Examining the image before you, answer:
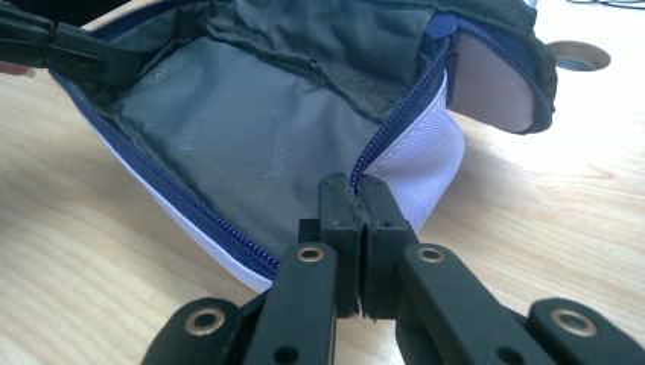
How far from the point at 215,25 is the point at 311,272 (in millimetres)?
217

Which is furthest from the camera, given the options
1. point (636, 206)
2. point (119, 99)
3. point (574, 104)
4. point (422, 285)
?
point (574, 104)

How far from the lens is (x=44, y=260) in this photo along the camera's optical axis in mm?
198

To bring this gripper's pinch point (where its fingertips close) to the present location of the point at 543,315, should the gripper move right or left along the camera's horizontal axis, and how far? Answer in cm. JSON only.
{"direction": "right", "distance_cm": 2.8}

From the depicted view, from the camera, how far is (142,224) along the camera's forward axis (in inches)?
8.18

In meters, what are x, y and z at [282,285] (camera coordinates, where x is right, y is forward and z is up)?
(-0.007, 0.062, -0.019)

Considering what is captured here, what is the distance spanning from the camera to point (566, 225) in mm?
175

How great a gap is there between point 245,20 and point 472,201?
0.605 ft

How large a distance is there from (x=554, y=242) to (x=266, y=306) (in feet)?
0.568

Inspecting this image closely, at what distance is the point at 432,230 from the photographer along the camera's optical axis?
0.600ft

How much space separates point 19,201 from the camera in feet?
0.768

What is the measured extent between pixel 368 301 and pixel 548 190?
6.55 inches

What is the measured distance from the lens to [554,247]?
0.169 metres

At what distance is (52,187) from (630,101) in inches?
16.42

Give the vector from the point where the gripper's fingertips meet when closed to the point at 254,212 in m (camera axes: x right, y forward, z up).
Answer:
(-0.042, 0.051, -0.008)

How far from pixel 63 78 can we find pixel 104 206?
0.084m

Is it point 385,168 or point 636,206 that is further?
point 636,206

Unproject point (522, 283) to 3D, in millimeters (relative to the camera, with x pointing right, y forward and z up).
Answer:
(97, 159, -49)

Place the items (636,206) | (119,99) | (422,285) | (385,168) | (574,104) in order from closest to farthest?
(422,285)
(385,168)
(636,206)
(119,99)
(574,104)

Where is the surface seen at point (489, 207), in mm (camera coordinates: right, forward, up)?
(95, 188, -15)

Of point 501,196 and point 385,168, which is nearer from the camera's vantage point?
point 385,168

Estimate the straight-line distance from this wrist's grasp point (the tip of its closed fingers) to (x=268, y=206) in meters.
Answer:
0.063

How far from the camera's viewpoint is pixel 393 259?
7.7 centimetres

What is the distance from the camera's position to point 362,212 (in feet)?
0.288

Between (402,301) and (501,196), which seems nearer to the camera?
(402,301)

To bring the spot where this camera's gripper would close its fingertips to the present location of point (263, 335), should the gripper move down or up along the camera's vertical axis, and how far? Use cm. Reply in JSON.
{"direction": "down", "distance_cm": 1.7}

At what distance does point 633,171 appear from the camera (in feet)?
0.634
